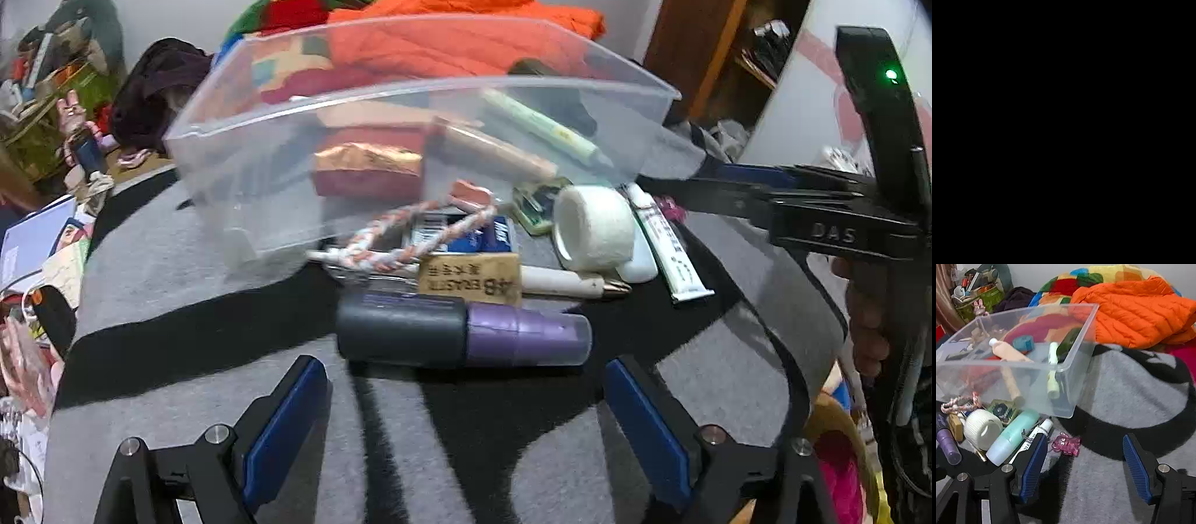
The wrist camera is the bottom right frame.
Determine the physical width of the pink bear charm located at 1066,444. Roughly is fine. Don't use digits.
three centimetres
From the camera, how far is the white tape roll located at 982,428? Roughly is fine. Don't use digits.
thirteen centimetres
Give the depth of the orange quilted jacket located at 1139,310 relative to the camera. Roughly is fine. Don't use digits.
thirty-nine centimetres
